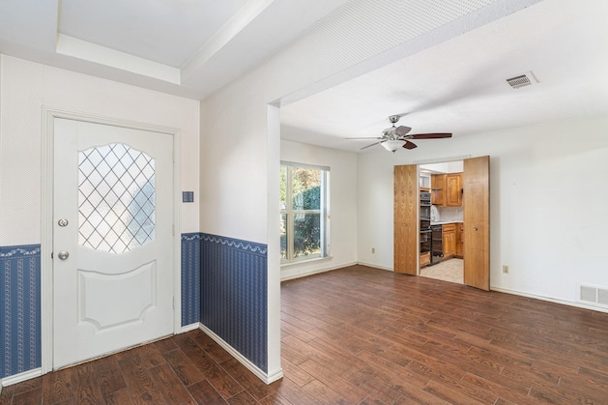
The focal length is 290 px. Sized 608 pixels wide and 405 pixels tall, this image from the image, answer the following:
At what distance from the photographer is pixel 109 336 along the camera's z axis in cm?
251

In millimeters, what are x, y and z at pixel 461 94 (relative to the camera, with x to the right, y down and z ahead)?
(1574, -1082, 2890)

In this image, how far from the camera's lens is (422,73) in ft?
8.07

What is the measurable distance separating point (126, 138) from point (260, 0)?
1.77m

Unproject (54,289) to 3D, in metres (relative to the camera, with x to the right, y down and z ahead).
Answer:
(-1.98, 0.69, 2.28)

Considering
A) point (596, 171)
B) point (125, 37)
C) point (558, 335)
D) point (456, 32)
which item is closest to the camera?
point (456, 32)

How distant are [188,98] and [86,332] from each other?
2.33 m

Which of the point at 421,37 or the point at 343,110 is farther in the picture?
the point at 343,110

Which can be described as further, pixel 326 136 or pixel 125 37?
pixel 326 136

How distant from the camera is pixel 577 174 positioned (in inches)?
148

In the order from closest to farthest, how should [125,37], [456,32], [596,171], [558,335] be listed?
1. [456,32]
2. [125,37]
3. [558,335]
4. [596,171]

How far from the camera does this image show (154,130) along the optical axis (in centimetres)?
276

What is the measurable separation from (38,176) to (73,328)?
4.10ft

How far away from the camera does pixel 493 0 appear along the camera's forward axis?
43.3 inches

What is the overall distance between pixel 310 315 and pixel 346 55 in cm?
285

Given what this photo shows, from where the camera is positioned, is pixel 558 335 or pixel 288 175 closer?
pixel 558 335

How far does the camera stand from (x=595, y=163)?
364 cm

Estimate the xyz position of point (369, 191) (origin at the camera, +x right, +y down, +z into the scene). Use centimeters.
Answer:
(138, -22, 607)

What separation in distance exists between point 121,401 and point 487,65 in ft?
11.9

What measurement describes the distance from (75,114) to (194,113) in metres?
1.01

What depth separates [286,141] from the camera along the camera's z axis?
4948mm

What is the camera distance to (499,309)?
3631 millimetres

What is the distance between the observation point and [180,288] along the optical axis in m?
2.92
